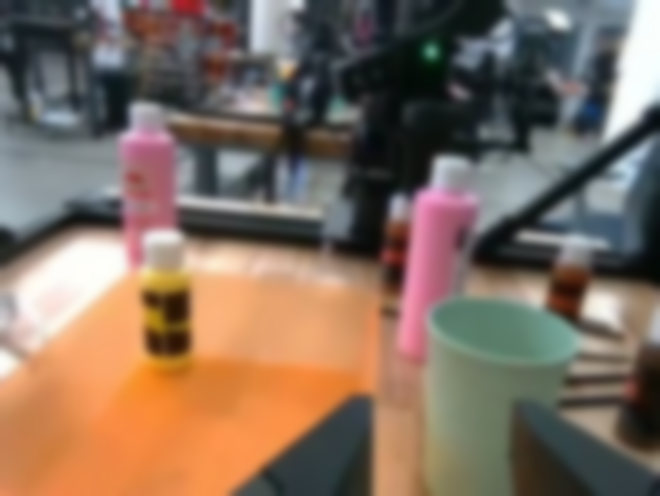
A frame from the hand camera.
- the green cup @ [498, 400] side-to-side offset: Right: 4.6cm
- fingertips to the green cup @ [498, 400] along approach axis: 18.8cm
